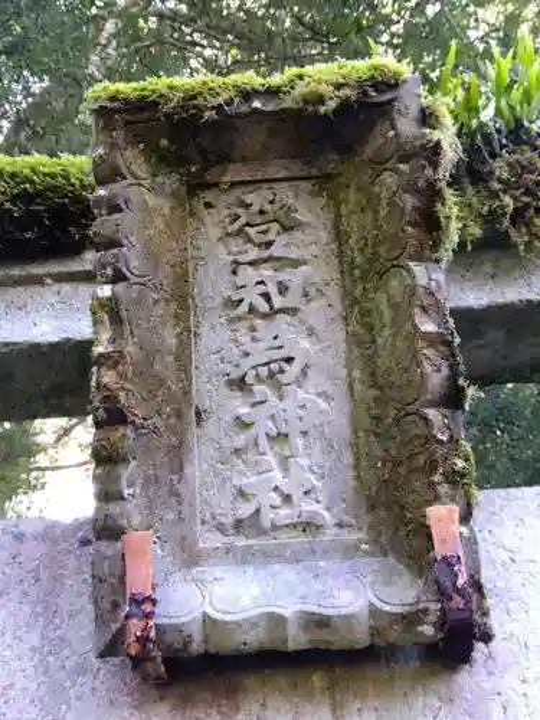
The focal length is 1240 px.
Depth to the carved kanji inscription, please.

About 1.57 m.

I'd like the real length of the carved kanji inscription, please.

Probably 0.43 m.

